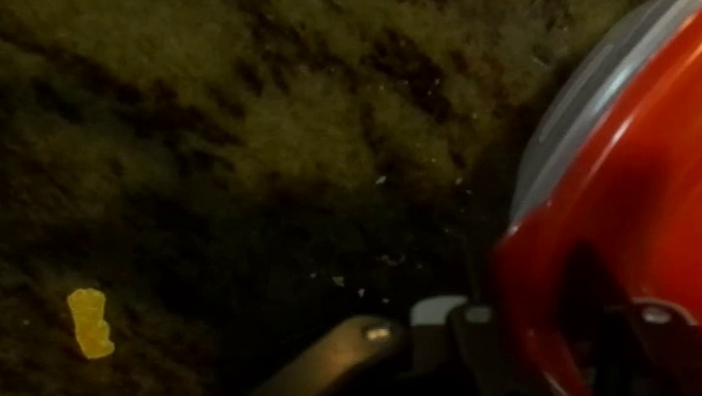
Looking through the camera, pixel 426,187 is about 26.7cm away.
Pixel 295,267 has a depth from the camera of 27.8cm.
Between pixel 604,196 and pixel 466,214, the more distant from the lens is pixel 466,214.
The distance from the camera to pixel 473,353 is 11.1cm.
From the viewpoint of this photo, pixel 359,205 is 26.8cm away.
